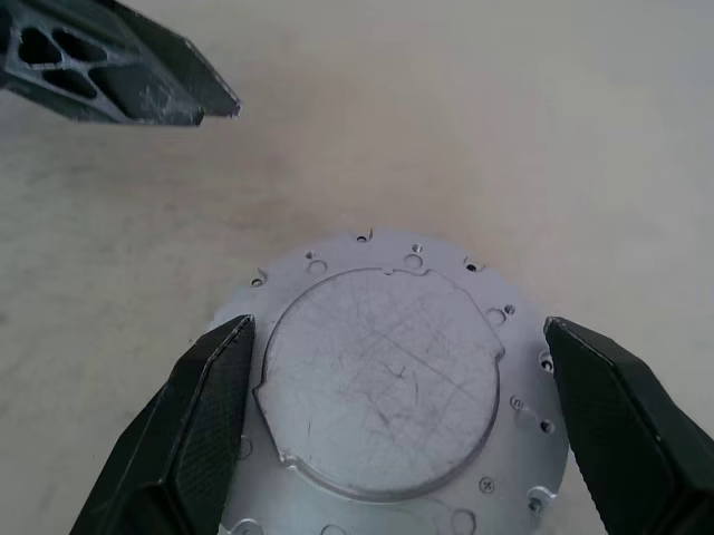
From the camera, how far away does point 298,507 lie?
7.9cm

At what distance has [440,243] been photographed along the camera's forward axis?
11.5 centimetres

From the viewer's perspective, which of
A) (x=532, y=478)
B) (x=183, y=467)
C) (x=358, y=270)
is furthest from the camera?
(x=358, y=270)

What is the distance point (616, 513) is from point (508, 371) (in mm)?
31

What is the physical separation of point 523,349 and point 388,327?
0.03m

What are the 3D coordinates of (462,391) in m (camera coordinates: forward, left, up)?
(0.091, -0.023, -0.027)

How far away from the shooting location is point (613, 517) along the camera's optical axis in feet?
0.23

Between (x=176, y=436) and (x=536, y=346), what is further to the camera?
(x=536, y=346)

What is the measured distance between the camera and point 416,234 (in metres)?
0.12

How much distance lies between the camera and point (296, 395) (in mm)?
91

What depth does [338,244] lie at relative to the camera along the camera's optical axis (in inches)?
4.56

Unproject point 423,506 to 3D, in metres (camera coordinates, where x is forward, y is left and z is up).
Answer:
(0.079, -0.013, -0.045)

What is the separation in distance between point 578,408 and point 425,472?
0.03 metres

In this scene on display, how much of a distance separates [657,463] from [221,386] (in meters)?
0.07

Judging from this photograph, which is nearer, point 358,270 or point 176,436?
point 176,436

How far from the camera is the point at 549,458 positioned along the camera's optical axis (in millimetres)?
84

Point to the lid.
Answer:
(386, 386)

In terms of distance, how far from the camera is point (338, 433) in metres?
0.09
